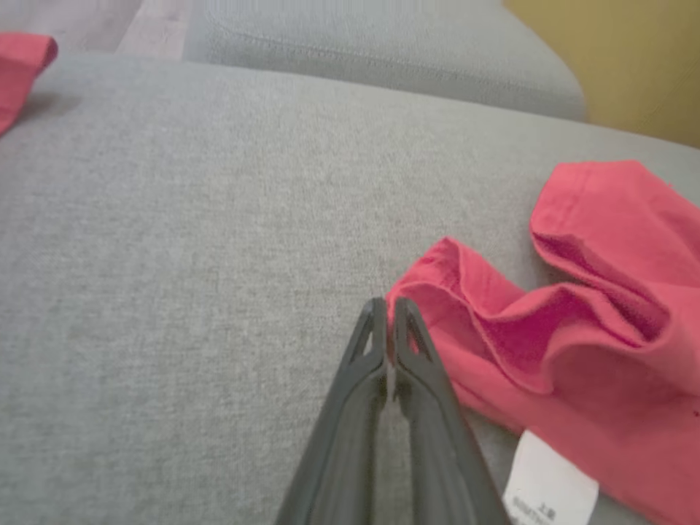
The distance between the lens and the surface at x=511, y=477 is 9 centimeters.
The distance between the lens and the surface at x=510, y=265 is 15 centimeters.
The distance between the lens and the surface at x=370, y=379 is 7 centimeters.
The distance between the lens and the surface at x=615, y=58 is 51 centimeters.
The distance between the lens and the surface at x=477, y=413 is 11 centimeters.
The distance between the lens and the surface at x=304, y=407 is 10 centimeters.
